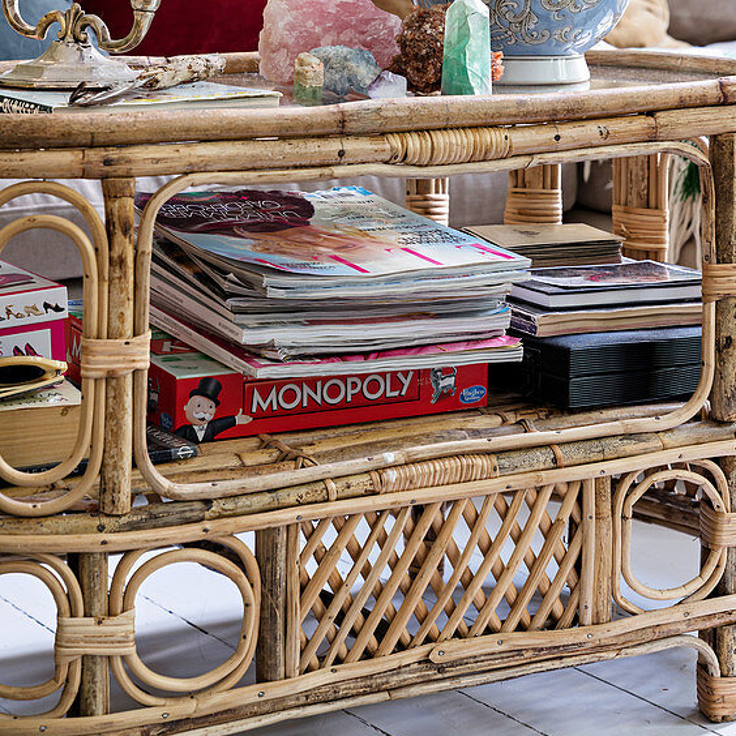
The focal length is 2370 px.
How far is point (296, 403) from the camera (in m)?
1.771
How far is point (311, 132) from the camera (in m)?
1.676
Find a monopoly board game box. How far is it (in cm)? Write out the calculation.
Pixel: (299, 399)
Edges: (146, 402), (486, 390)
Size in pixels = sqrt((486 - 146)^2 + (402 - 390)^2) = 340 px
Physical size: about 25.3 cm
Distance from the camera = focal length * physical size / size in pixels = 2370 * 25.3 / 340 = 176.4 cm
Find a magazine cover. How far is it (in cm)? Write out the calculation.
Pixel: (319, 232)
Edges: (138, 204), (526, 261)
Size in pixels = sqrt((526 - 138)^2 + (261 - 204)^2) = 392 px
Physical size: about 31.1 cm
Distance from the camera = focal length * physical size / size in pixels = 2370 * 31.1 / 392 = 188.0 cm
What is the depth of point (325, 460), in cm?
171.4
